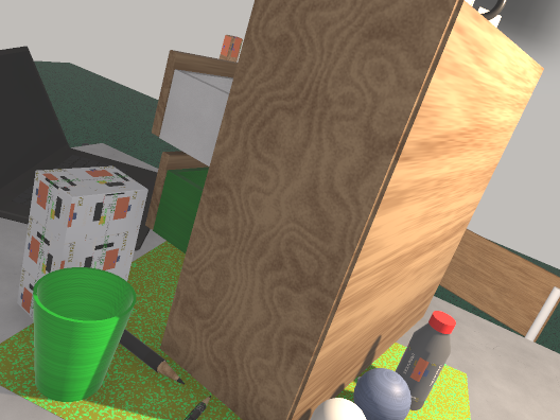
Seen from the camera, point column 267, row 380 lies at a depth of 49.9 cm.
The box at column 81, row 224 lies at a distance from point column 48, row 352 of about 13.2 cm.
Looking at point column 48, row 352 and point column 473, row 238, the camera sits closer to point column 48, row 352.
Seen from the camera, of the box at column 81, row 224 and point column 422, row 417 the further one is point column 422, row 417.
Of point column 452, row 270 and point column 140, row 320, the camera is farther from point column 452, row 270.
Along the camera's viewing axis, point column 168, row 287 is 71.0 cm out.
